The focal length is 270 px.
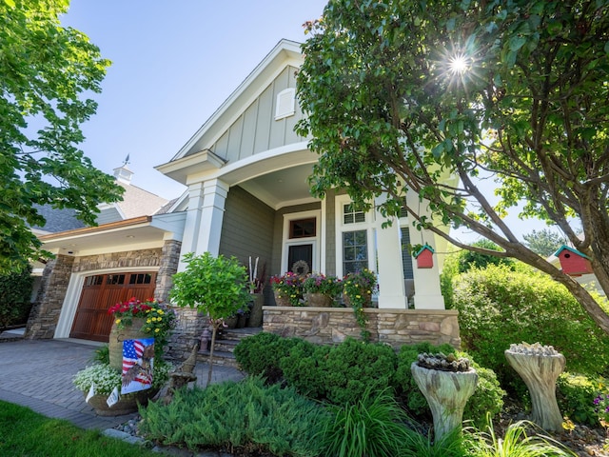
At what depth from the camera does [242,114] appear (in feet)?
24.4

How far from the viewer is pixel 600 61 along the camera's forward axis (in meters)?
2.07

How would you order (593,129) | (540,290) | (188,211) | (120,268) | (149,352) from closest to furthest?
(593,129), (149,352), (540,290), (188,211), (120,268)

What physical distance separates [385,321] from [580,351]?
9.97ft

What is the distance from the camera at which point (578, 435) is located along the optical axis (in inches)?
127

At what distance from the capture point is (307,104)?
3438mm

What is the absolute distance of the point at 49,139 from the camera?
4418 millimetres

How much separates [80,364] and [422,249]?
7.15 meters

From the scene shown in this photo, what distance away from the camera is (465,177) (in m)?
3.19

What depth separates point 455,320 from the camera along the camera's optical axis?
3.91 meters

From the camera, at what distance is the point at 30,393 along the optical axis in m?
3.89

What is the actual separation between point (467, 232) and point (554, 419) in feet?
8.18

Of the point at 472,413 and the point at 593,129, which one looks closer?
the point at 593,129

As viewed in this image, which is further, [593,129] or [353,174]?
[353,174]

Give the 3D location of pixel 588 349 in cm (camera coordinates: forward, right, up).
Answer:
(419, 443, -189)

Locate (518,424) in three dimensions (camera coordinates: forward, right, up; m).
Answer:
(2.41, 1.91, -1.75)

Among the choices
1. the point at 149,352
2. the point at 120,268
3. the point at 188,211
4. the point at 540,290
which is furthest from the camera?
the point at 120,268

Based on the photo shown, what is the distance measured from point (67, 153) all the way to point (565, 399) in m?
8.60

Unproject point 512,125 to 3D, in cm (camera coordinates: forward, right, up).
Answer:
(208, 161, 80)

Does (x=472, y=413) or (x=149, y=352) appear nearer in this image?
(x=472, y=413)

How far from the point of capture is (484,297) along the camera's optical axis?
194 inches

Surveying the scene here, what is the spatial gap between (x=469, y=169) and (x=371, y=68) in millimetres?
1516

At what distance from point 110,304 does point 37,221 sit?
5.97m
